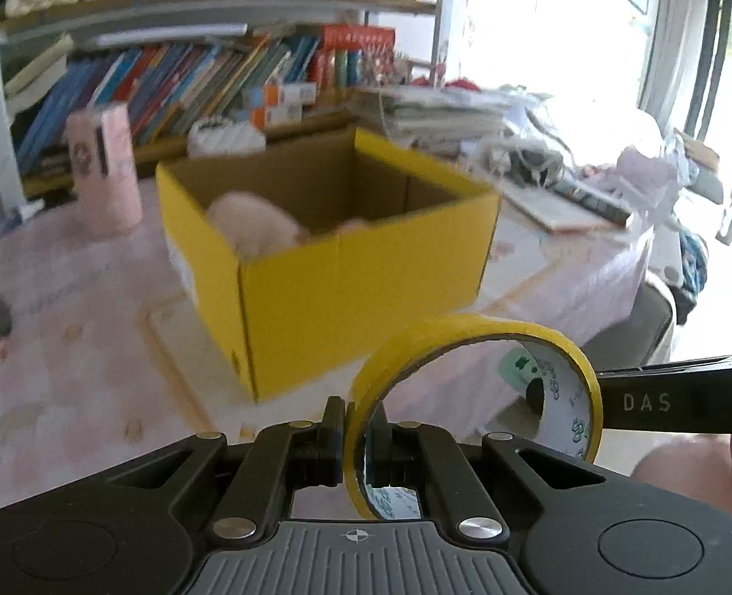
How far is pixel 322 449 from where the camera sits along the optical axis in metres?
0.097

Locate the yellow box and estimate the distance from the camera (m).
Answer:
[357,276], 0.281 m

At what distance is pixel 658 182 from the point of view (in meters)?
1.075

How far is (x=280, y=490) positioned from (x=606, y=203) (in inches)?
29.95

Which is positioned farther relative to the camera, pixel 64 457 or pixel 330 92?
pixel 330 92

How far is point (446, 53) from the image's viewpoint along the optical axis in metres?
0.897

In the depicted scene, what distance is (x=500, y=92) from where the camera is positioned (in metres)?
1.446

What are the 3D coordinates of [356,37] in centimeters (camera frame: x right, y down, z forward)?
(-2.0, -61.3, 85.5)

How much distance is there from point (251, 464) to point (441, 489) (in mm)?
38

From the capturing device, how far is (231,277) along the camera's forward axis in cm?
23.6

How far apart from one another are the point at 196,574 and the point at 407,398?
0.269 m

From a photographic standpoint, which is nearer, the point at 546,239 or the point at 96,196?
the point at 96,196

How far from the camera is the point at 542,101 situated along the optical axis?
56.11 inches

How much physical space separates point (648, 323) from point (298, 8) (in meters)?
1.073

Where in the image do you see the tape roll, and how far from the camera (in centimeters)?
[475,394], 38.4 centimeters

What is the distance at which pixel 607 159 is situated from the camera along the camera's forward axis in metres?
1.820

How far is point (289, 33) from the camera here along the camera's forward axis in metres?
0.795

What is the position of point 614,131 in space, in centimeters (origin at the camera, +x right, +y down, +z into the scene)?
(143.9, -96.5, 198.3)
